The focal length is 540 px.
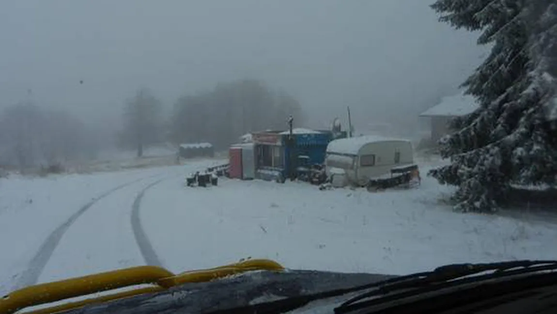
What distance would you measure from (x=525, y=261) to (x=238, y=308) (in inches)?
60.0

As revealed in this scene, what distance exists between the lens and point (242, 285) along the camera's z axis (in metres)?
2.88

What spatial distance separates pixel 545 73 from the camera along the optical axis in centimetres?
1338

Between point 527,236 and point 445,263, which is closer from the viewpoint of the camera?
point 445,263

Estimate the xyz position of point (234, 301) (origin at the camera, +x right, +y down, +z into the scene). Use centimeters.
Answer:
(-20, 65, 244)

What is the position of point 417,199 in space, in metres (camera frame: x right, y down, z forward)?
(5.16, 1.57, 20.09)

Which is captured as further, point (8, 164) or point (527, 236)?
point (8, 164)

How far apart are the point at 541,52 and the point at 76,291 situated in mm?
13761

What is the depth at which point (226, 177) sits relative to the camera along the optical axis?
40875 mm

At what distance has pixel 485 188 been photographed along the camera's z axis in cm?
1530

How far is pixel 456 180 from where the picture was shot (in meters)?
16.5

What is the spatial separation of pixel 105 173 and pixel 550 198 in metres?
41.0

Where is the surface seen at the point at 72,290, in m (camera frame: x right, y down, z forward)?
(-1.00, 0.65, 2.62)

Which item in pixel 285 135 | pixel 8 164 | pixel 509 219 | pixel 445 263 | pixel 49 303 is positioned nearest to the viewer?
pixel 49 303

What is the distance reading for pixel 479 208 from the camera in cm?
1548

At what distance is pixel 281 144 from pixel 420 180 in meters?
9.48

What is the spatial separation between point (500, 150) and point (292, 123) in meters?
21.1

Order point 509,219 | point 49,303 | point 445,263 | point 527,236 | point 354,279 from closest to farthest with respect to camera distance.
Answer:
point 49,303, point 354,279, point 445,263, point 527,236, point 509,219

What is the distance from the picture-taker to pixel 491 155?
14734 mm

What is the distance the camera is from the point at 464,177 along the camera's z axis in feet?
51.3

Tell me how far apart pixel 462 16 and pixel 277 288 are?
15055 millimetres

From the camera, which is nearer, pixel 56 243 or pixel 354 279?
pixel 354 279

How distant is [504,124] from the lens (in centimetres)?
1481
